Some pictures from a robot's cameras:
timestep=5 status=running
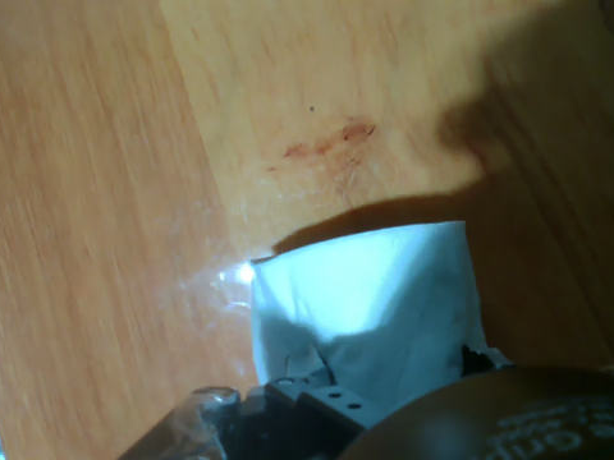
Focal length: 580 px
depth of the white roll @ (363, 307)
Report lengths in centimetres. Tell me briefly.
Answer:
Roughly 20.8 centimetres from the viewpoint.
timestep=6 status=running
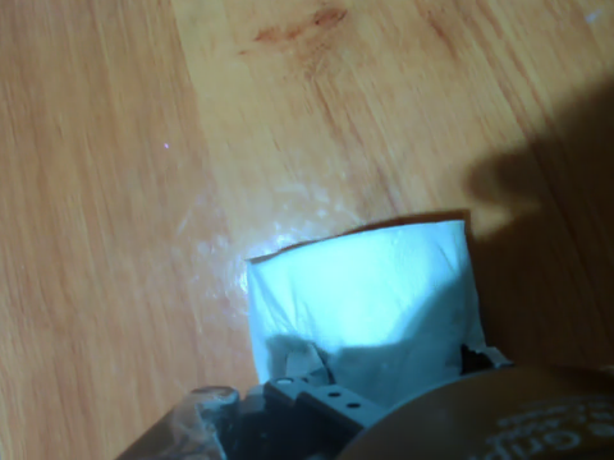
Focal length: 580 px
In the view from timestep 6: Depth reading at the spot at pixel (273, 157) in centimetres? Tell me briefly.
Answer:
Maybe 31.7 centimetres.
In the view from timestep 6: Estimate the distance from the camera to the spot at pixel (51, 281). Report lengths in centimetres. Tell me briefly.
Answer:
Depth: 33.0 centimetres.
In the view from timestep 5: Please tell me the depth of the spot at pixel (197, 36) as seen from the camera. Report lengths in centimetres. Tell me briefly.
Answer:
Around 31.8 centimetres.
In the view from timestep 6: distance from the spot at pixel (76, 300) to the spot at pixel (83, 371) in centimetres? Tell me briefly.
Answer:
I'd say 4.0 centimetres.
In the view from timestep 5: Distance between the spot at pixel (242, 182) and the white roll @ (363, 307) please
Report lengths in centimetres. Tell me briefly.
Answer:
The distance is about 13.4 centimetres.
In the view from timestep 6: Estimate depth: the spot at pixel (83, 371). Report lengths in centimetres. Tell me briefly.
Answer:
Depth: 32.7 centimetres.
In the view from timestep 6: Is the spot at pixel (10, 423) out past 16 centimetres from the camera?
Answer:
yes
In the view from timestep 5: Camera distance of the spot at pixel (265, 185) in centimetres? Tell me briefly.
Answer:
31.6 centimetres or so.
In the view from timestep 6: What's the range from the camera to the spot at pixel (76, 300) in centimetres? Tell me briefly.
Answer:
Depth: 32.8 centimetres.
